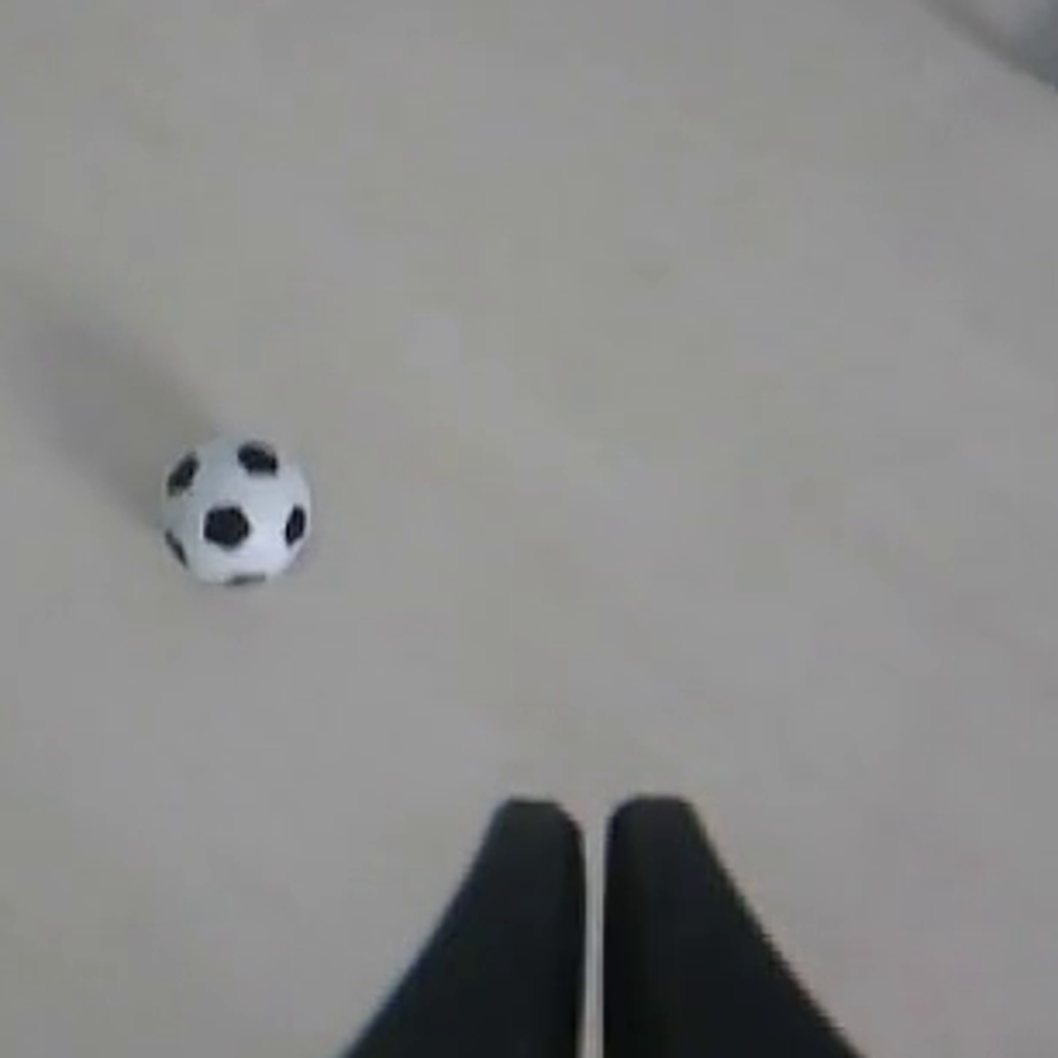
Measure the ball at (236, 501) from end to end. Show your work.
Real size ≈ 3.5 cm
Edges: (236, 439), (236, 584)
Size in pixels = 584 − 439 = 145 px
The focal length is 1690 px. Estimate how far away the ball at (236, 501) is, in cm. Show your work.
Depth = focal length × real size / size in pixels = 1690 × 3.5 / 145 = 40.8 cm
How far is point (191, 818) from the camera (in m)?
0.404
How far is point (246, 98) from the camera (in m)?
0.485
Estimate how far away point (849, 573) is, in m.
0.441
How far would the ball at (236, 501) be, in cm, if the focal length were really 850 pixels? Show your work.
Depth = focal length × real size / size in pixels = 850 × 3.5 / 145 = 20.5 cm
